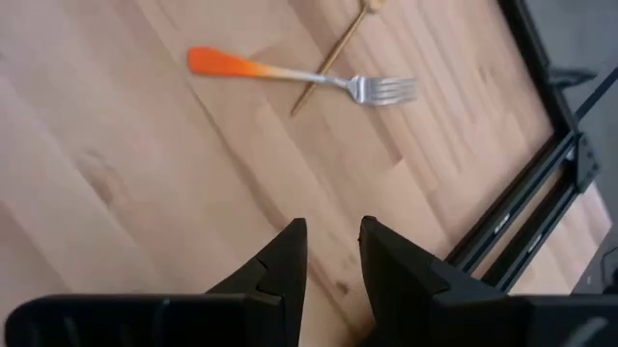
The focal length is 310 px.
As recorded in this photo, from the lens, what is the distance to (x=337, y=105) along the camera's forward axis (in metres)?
0.285

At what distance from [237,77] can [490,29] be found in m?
0.333

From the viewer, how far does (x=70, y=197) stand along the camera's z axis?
0.647ft

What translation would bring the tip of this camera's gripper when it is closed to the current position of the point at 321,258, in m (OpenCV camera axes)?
(0.002, 0.053, 0.159)

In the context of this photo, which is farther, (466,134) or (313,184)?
(466,134)

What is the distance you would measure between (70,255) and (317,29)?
0.256m

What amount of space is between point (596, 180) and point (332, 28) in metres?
0.446

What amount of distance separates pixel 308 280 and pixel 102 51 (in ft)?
0.748

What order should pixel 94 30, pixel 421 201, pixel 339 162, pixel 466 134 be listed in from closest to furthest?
pixel 94 30
pixel 339 162
pixel 421 201
pixel 466 134

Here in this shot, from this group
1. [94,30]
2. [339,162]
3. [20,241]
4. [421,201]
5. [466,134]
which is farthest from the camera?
[466,134]

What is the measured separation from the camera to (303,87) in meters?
0.271

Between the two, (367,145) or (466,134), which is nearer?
(367,145)

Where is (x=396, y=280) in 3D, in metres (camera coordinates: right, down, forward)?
(0.022, 0.025, 0.075)

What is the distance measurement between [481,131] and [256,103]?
0.890 ft

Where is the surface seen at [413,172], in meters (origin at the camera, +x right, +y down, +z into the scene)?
(0.109, -0.004, 0.318)

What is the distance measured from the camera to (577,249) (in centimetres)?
42.1

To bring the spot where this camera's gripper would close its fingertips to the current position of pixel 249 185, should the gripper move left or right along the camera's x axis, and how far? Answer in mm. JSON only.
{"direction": "left", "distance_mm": 55}

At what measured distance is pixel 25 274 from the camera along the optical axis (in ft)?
0.609

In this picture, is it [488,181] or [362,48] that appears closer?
[362,48]

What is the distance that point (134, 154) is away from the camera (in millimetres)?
214

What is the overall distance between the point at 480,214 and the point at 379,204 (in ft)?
0.475

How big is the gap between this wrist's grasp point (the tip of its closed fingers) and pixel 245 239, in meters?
0.149

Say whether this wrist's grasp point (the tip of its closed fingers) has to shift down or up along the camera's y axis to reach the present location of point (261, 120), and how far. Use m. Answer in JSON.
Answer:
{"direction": "up", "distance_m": 0.064}

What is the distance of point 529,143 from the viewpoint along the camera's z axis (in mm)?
405

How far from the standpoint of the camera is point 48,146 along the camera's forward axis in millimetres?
194

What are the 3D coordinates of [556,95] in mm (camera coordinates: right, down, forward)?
(329, -105, 407)

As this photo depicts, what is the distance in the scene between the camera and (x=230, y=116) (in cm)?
24.3
